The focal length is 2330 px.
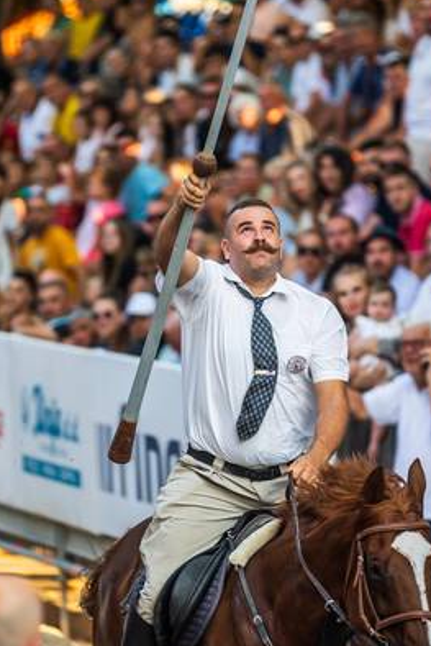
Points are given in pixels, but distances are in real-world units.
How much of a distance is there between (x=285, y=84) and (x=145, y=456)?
23.7ft

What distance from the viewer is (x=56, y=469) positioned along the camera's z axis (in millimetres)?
15067

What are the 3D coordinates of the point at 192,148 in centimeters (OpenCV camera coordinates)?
(-19, -146, 1941)

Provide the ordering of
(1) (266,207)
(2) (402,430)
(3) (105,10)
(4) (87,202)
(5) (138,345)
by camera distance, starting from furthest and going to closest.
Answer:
(3) (105,10)
(4) (87,202)
(5) (138,345)
(2) (402,430)
(1) (266,207)

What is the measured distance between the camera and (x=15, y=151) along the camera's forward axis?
23.5m

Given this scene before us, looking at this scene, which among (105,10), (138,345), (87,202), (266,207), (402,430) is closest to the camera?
(266,207)

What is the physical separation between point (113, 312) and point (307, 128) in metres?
3.62

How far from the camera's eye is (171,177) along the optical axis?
18.8m

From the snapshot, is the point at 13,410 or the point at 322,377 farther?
the point at 13,410

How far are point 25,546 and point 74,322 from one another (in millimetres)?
1559

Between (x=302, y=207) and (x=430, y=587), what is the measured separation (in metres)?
8.38

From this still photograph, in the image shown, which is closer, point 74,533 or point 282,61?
point 74,533

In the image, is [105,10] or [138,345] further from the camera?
[105,10]

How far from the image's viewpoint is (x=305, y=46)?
19685mm

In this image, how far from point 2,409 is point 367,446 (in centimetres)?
366

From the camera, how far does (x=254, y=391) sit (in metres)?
9.13

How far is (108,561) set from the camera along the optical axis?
1003 centimetres

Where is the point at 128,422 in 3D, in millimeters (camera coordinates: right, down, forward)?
(-349, 398, 9358)

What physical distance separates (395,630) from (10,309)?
929 cm

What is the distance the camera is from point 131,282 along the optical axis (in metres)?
16.4

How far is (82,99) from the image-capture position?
21841mm

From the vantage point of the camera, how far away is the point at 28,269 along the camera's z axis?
1865cm

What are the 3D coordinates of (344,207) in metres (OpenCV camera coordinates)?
(0.90, -0.81, 16.23)
